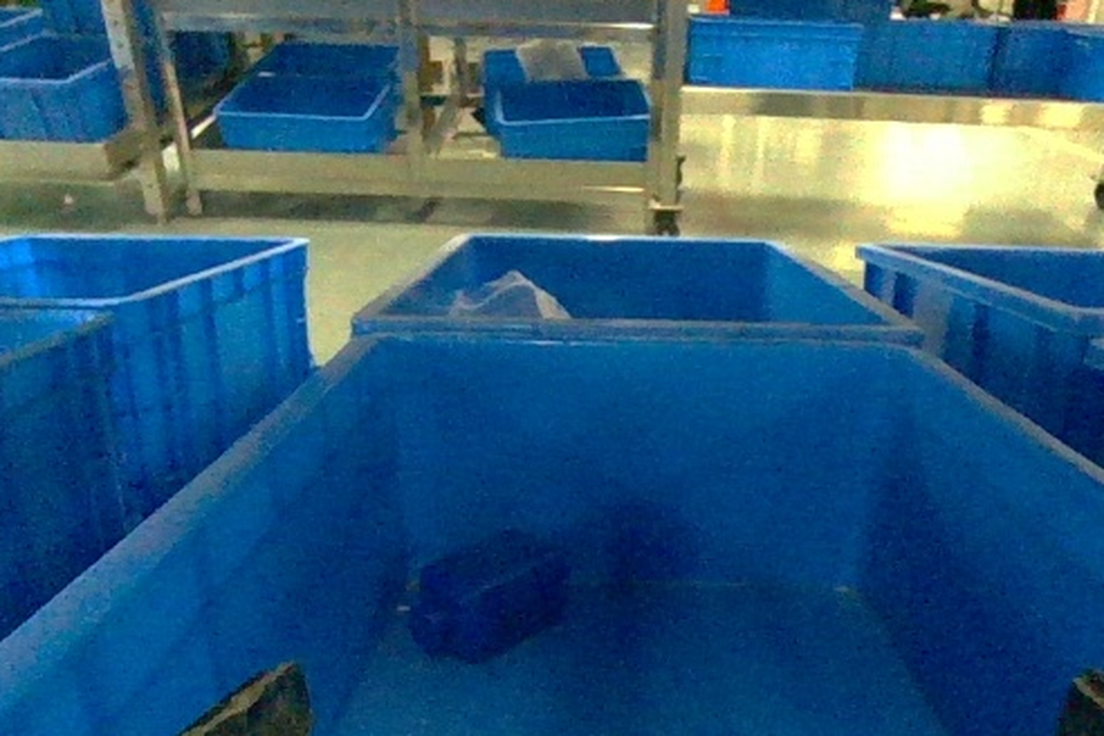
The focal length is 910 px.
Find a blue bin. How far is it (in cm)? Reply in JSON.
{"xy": [755, 295], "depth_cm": 96.6}
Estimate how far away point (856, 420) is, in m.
0.53
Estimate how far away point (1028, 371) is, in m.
0.62
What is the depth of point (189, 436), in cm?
69.7
